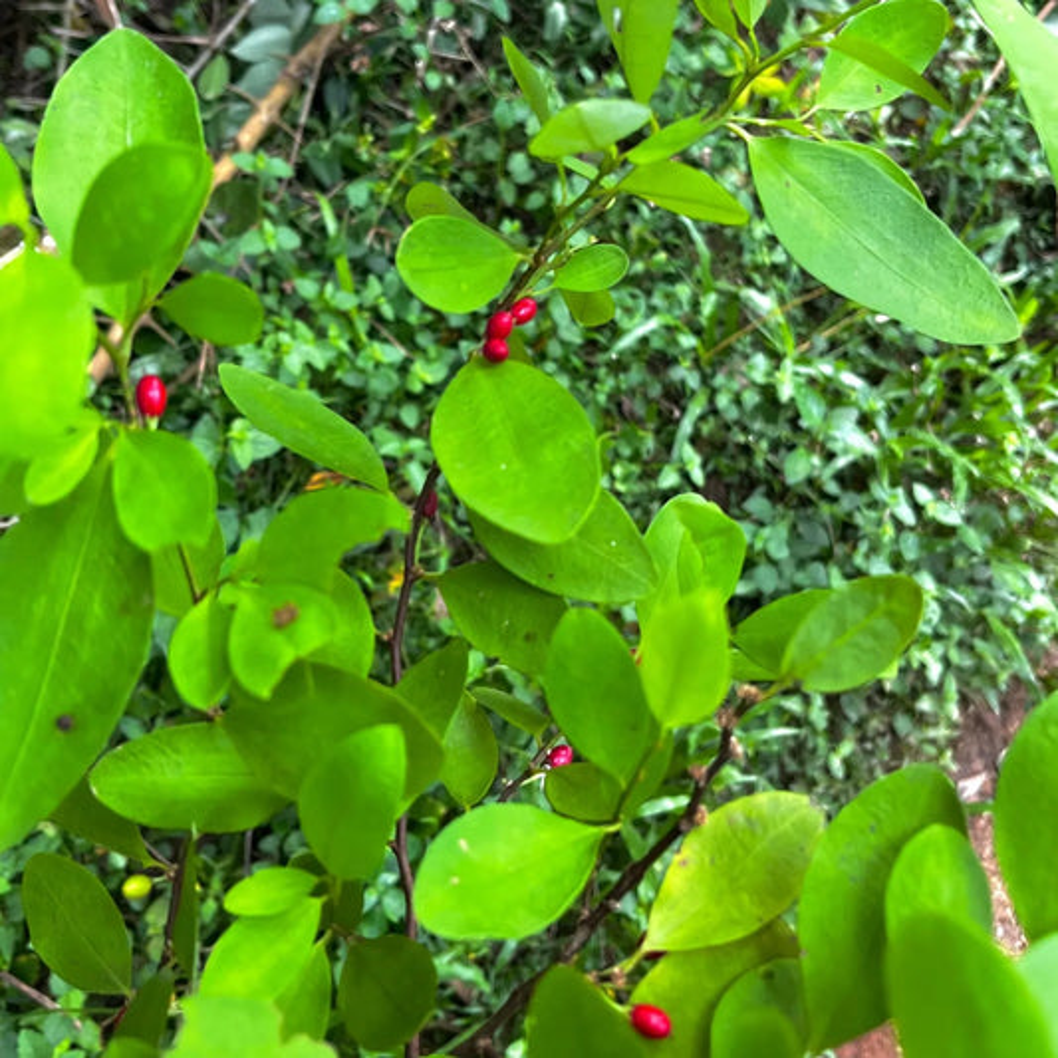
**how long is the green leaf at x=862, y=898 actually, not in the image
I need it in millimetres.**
60 millimetres

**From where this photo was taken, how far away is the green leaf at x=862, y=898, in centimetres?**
28.6 centimetres

